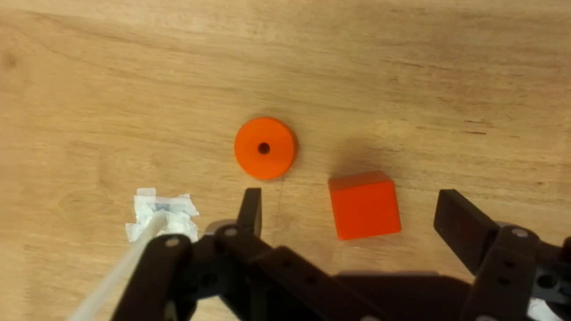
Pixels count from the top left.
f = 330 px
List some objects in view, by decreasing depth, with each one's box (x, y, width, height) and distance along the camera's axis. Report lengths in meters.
1. orange round disc: [234, 118, 62, 62]; 0.197 m
2. red cube: [328, 171, 73, 69]; 0.169 m

